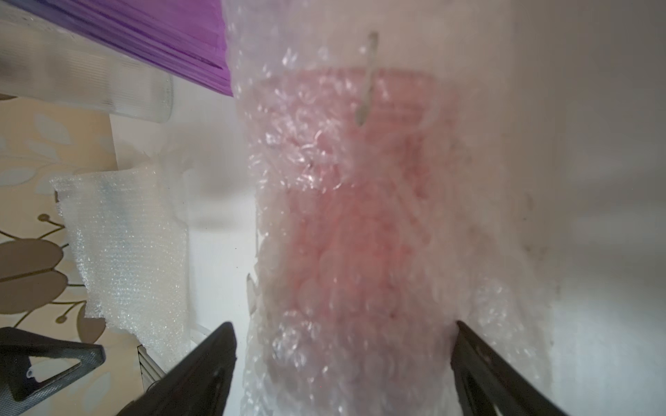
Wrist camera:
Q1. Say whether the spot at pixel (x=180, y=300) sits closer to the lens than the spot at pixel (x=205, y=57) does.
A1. no

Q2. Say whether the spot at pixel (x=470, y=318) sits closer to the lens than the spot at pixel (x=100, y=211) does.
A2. yes

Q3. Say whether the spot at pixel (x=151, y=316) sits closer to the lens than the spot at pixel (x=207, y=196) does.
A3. no

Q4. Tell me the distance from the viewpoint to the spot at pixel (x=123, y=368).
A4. 66.8 cm

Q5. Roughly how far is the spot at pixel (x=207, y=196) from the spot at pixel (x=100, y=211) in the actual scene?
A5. 37.2 cm

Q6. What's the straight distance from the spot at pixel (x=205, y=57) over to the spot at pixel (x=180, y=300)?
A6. 36.8 cm

